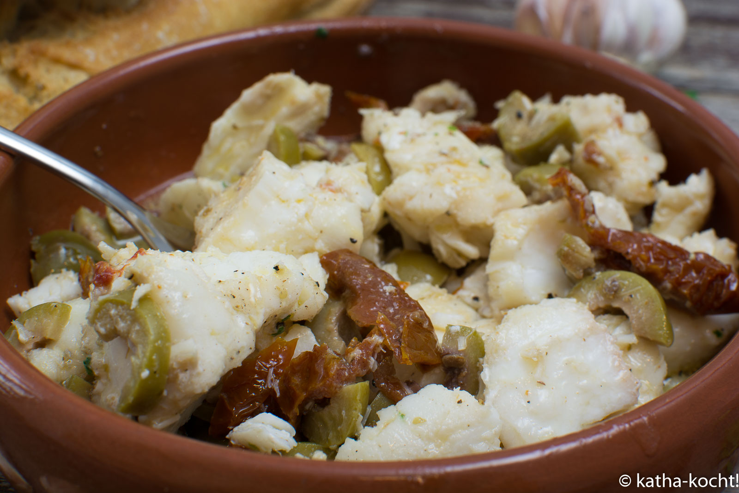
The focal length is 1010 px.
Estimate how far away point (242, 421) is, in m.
0.185
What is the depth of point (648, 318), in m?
0.205
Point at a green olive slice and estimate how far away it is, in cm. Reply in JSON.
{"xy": [141, 344], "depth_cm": 16.8}
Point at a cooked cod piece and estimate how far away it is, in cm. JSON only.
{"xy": [202, 317], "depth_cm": 17.5}
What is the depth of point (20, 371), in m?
0.166
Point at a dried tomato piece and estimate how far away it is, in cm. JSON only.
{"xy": [381, 307], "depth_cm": 20.2}
